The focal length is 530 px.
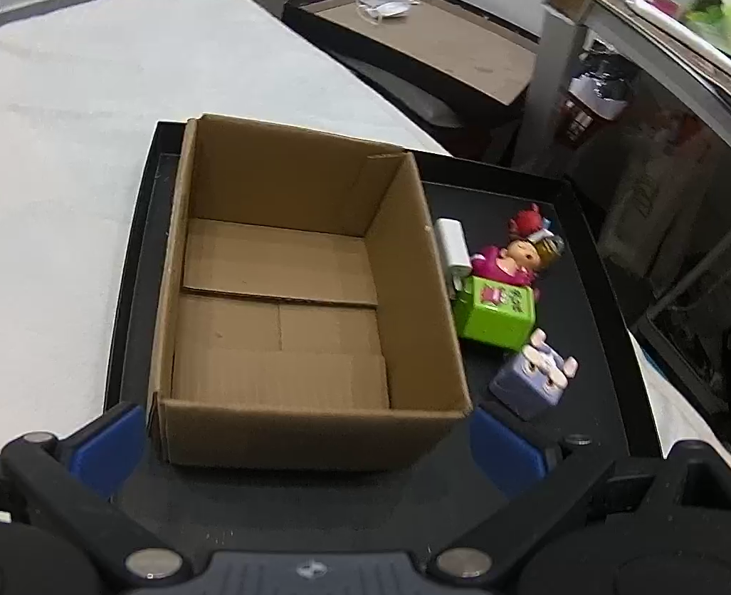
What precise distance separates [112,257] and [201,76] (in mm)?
253

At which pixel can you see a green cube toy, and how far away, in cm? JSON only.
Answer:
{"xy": [497, 314], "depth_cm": 36.2}

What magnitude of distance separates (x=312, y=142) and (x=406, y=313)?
0.13 metres

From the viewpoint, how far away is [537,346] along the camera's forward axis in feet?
1.19

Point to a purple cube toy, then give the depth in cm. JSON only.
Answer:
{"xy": [533, 377], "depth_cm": 35.1}

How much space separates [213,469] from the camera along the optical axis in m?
0.28

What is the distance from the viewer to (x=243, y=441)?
24.3 centimetres

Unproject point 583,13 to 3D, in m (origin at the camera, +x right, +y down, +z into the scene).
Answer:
(0.203, -0.250, 0.401)

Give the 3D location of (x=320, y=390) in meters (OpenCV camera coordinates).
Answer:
(-0.027, 0.057, 0.322)

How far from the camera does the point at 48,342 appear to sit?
292 millimetres

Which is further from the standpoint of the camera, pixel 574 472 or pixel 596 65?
pixel 596 65

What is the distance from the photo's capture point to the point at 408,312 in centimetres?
32.6

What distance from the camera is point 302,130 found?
33.4cm

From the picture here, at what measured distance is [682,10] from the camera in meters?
0.46

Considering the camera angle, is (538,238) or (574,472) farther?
(538,238)

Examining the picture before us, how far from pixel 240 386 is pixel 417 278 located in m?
0.12

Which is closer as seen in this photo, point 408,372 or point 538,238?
point 408,372

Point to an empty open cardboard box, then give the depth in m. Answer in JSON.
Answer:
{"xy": [287, 298], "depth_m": 0.357}

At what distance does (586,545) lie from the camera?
0.06 metres

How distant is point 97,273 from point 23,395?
10.3 centimetres

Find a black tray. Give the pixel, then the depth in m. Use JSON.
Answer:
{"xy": [593, 377], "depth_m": 0.419}
